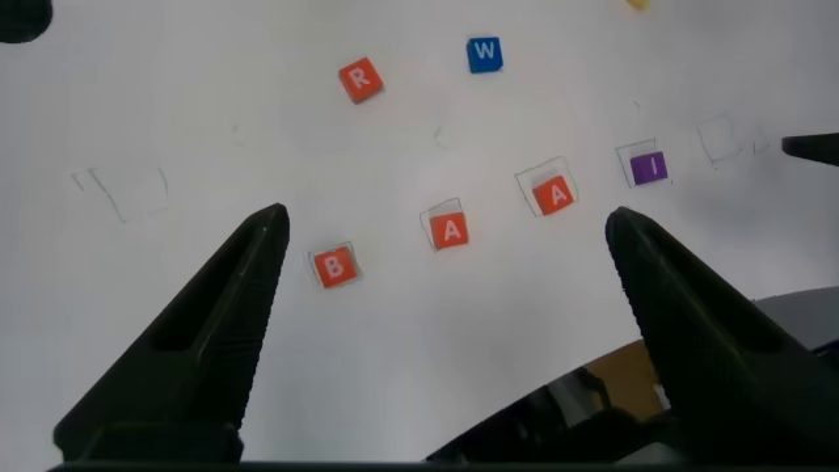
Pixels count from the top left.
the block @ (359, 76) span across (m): 0.032
